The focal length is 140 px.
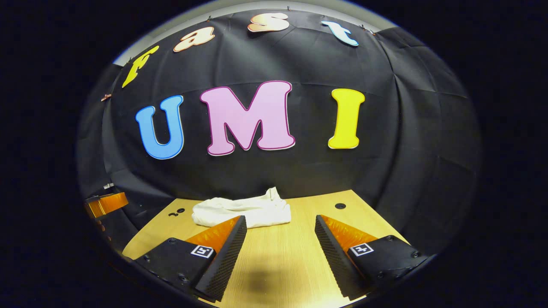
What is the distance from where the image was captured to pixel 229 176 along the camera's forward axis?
60.3 centimetres

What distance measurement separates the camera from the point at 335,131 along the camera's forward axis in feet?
1.82

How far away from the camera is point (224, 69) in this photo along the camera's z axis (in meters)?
0.42

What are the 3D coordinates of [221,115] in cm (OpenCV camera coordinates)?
(-20.8, -18.7, 48.4)

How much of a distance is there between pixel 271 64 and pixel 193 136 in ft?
1.54

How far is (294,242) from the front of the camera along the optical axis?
0.40 meters

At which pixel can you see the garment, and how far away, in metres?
(242, 211), 0.571 metres

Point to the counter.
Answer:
(278,265)

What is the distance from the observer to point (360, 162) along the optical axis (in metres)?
0.62

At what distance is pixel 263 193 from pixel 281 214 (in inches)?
6.35

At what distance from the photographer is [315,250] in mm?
344

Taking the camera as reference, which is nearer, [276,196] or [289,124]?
[289,124]

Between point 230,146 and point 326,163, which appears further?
point 326,163

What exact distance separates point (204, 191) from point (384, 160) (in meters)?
1.01

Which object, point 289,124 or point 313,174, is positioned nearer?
point 289,124

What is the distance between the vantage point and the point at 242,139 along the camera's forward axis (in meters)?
0.53

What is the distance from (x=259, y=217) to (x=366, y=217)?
0.47m

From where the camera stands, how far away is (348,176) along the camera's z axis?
653 millimetres

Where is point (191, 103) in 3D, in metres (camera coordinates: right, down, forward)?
(-0.350, -0.259, 0.457)
